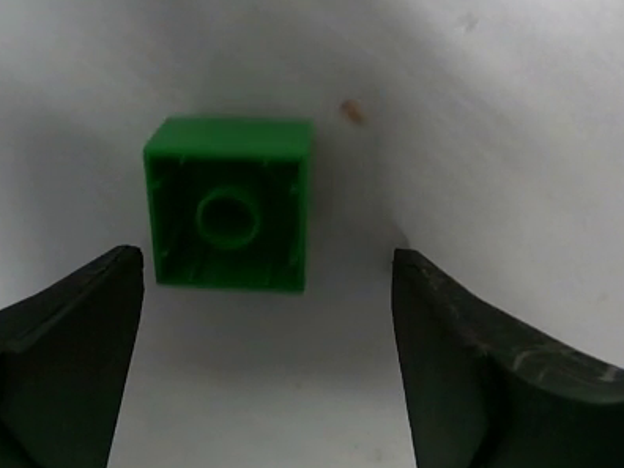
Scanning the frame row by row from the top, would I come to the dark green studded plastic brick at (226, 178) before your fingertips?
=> Yes.
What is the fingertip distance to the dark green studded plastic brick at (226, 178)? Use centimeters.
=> 3.0 centimeters.
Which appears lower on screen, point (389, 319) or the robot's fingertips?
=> Point (389, 319).
